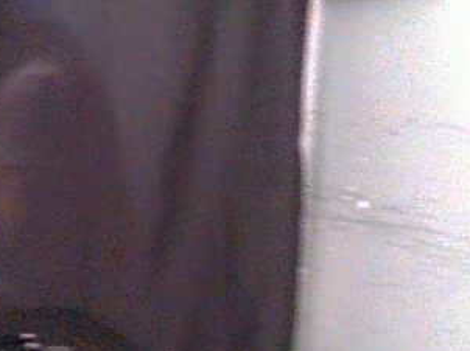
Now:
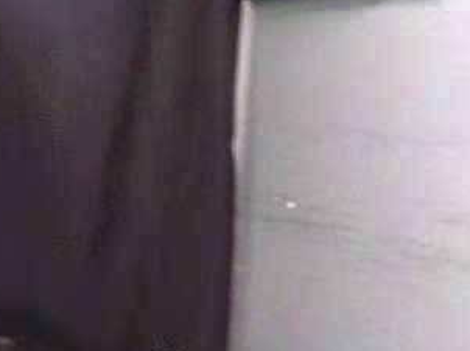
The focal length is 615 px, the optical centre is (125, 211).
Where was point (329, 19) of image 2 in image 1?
[407, 5]
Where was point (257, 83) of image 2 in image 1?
[327, 75]
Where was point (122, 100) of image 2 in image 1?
[183, 94]
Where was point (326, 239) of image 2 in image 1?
[402, 242]
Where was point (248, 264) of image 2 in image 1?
[315, 267]
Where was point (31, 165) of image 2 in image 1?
[90, 162]
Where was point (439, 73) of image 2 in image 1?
out of view
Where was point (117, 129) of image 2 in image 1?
[178, 125]
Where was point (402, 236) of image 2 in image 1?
out of view
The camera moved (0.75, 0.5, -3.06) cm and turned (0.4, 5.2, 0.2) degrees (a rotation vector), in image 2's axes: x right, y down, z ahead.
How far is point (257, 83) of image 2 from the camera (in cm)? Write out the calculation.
Match in image 1: (327, 75)
Lens distortion: small
With the camera's turn undone = (327, 75) rotated by (-0.4, -5.2, -0.2) degrees = (266, 82)
Shift in x = 266 - 257 = 9 px, too small to triangulate
Depth by eye ≈ 91.8 cm
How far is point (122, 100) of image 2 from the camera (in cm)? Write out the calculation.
Match in image 1: (183, 94)
Lens distortion: small
With the camera's turn undone = (183, 94) rotated by (-0.4, -5.2, -0.2) degrees = (127, 99)
Shift in x = 127 - 122 = 5 px, too small to triangulate
Depth by eye ≈ 90.1 cm
